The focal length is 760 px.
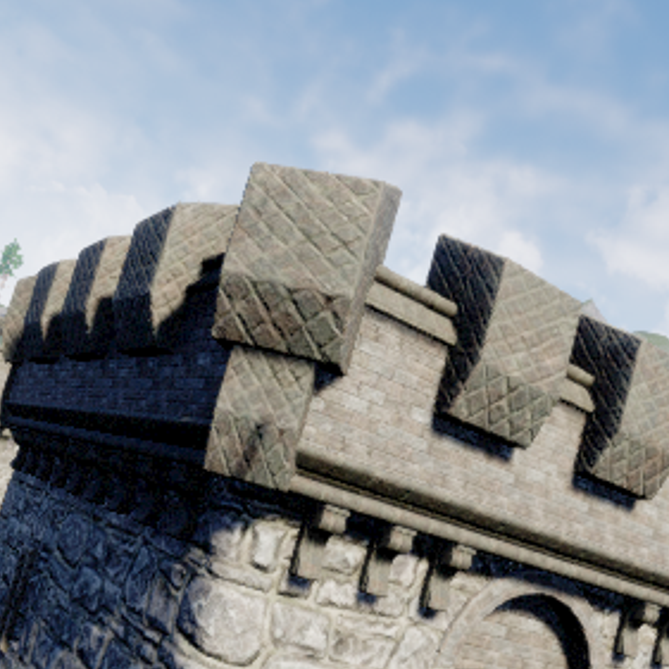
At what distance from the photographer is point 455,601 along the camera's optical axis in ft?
31.3

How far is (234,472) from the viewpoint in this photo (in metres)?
7.56

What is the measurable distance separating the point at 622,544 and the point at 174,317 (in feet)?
22.2

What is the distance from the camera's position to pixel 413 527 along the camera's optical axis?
28.3 ft

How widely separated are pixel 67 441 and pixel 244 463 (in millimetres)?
6153

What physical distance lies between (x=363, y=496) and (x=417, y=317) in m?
2.03

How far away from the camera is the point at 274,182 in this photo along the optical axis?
7.86 meters

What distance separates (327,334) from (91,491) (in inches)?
212

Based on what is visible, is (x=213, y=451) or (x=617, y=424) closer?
(x=213, y=451)

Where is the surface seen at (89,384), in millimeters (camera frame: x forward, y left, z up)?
(11574, 3869, -794)

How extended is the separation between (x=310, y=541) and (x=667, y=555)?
19.7ft

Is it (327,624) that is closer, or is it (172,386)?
(327,624)

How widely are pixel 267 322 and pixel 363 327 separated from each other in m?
1.12

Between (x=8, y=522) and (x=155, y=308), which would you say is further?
(x=8, y=522)

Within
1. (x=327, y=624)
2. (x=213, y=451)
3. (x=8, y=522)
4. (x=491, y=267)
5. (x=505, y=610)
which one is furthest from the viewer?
(x=8, y=522)

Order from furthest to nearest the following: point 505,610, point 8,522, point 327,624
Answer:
point 8,522, point 505,610, point 327,624

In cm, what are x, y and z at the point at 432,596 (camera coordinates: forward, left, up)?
(908, -116, -318)

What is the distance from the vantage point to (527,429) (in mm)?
9146

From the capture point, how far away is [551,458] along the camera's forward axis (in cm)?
991

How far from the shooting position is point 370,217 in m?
7.63

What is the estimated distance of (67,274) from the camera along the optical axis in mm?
13634

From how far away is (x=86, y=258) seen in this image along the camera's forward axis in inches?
476

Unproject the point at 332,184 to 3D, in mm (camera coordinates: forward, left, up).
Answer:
(7780, 70, 1417)
